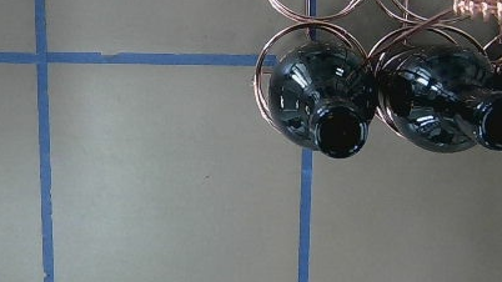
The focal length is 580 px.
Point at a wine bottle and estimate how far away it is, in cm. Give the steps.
Pixel: (321, 86)
Opposite edges: (271, 78), (374, 113)
Size in pixels = sqrt((374 - 271)^2 + (113 - 78)^2) = 109 px
Physical size: about 6.9 cm
Depth = focal length * physical size / size in pixels = 580 * 6.9 / 109 = 36.7 cm
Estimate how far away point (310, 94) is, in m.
0.351
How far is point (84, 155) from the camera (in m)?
0.544
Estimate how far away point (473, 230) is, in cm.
55.1
